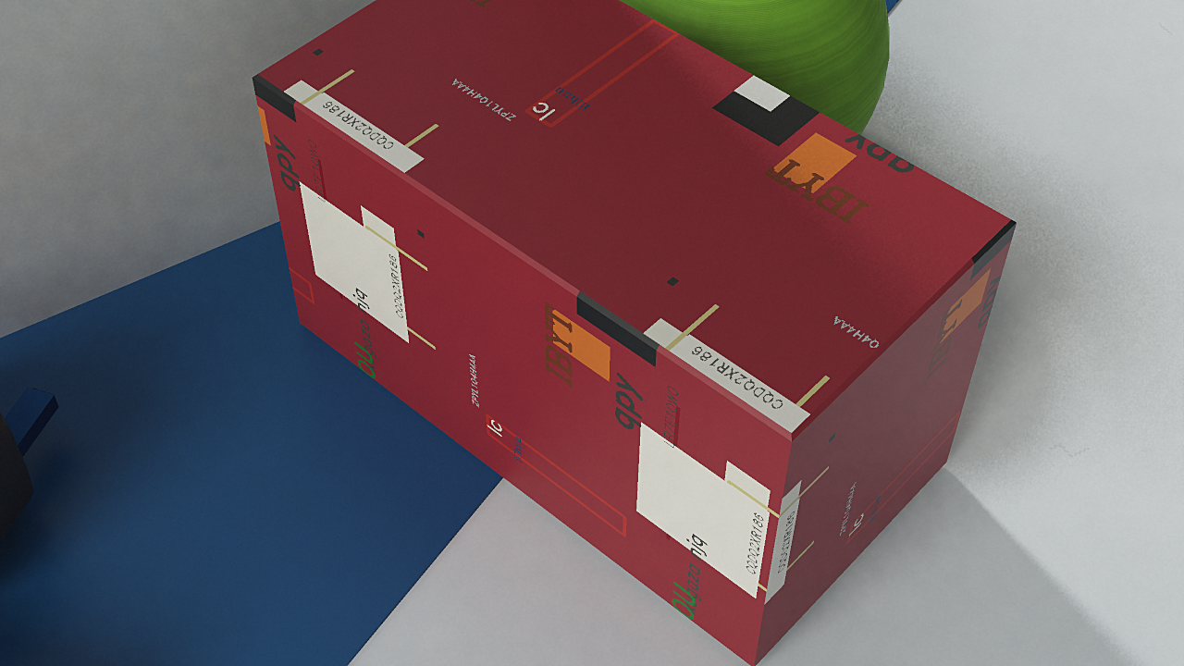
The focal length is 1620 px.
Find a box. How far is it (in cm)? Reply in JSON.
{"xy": [635, 286], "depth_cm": 27.2}
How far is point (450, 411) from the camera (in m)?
0.333
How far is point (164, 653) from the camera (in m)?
0.308
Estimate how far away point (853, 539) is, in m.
0.312
